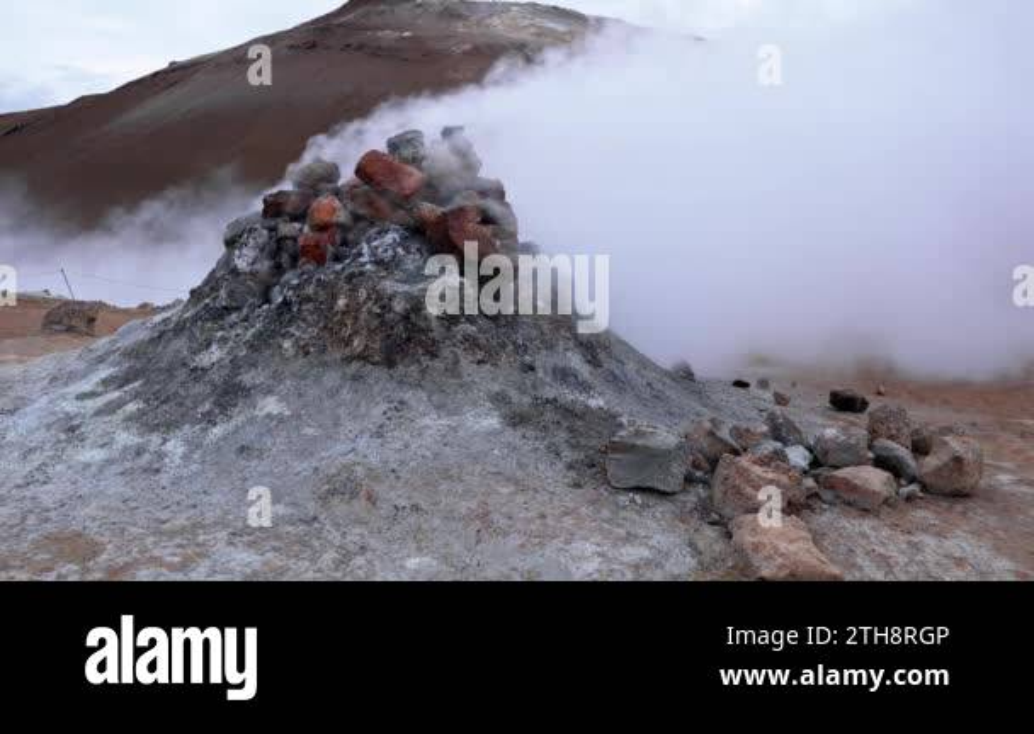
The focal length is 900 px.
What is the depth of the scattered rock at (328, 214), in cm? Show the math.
Edges: (307, 212), (344, 212)
Physical span: about 17.8 cm
Span in pixels = 344 - 307 = 37 px
Depth = focal length * physical span / span in pixels = 900 * 17.8 / 37 = 433.0 cm
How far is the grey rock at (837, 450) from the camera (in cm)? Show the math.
Edges: (811, 447), (868, 447)
Physical span: about 23.6 cm
Span in pixels = 868 - 811 = 57 px
Depth = focal length * physical span / span in pixels = 900 * 23.6 / 57 = 372.6 cm
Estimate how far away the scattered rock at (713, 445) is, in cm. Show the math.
Edges: (694, 423), (716, 464)
Physical span: about 18.6 cm
Span in pixels = sqrt((716 - 694)^2 + (464 - 423)^2) = 47 px
Depth = focal length * physical span / span in pixels = 900 * 18.6 / 47 = 356.2 cm
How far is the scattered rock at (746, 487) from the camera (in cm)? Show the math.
Edges: (710, 486), (803, 486)
Physical span: about 33.5 cm
Span in pixels = 803 - 710 = 93 px
Depth = focal length * physical span / span in pixels = 900 * 33.5 / 93 = 324.2 cm
